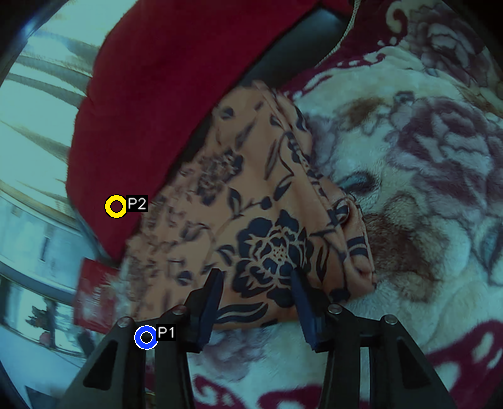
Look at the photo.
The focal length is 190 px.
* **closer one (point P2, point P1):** point P1
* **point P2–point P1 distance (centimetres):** 70.0
